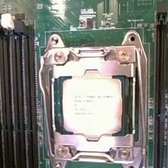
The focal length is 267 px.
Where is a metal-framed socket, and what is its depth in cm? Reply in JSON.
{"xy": [94, 102], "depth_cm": 19.0}
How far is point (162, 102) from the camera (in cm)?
18.6
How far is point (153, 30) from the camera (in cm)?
18.4
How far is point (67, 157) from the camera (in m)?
0.202
